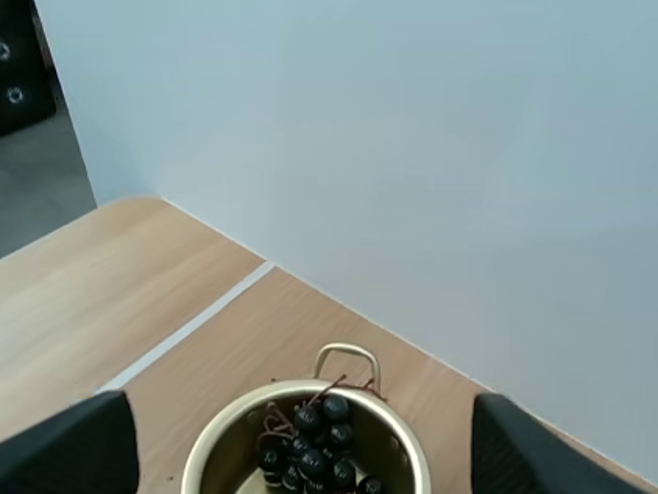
(1) Tell me the distance from the viewpoint to the pot at (x=223, y=476). I need it in millimetres. Roughly is fine.
Solution: 445 millimetres.
(2) Please compute the straight-line distance between pixel (x=407, y=359) and the pot at (x=223, y=476). I need it in millimetres. Roughly is fine.
Solution: 207 millimetres.
(3) how far away is pixel (x=532, y=348) from pixel (x=301, y=11)
I need it in millimetres. Roughly is fine.
Solution: 321 millimetres.
(4) Pick the farther one: pixel (x=420, y=342) or pixel (x=532, y=348).
Solution: Pixel (x=420, y=342).
(5) Along the viewing direction, how far away is pixel (x=336, y=64) in millimetres? Roughly is fine.
Solution: 461 millimetres.
(6) Would pixel (x=222, y=14) be more than 300 millimetres from the camera in this shot? Answer yes or no.
Solution: Yes.
(7) Along the viewing direction, how far away is pixel (x=650, y=443) in millimetres? Roughly is fine.
Solution: 454 millimetres.
(8) Please estimate how far pixel (x=420, y=342) lies from pixel (x=336, y=64). I need it in millimetres. Roughly is fine.
Solution: 269 millimetres.
